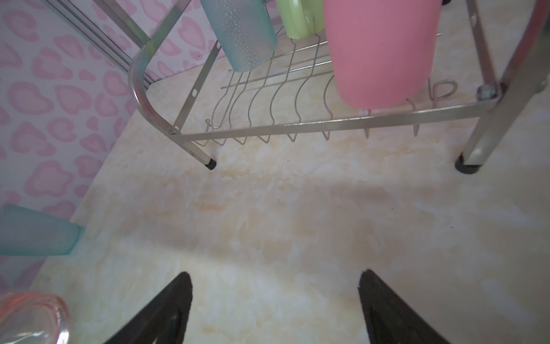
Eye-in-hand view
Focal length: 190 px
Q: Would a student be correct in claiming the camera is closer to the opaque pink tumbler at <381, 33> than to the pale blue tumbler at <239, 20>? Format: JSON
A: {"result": "yes"}
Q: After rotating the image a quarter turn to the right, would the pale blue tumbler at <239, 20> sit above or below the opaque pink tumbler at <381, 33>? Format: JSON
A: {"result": "above"}
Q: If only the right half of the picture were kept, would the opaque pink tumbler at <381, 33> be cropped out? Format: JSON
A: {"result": "no"}
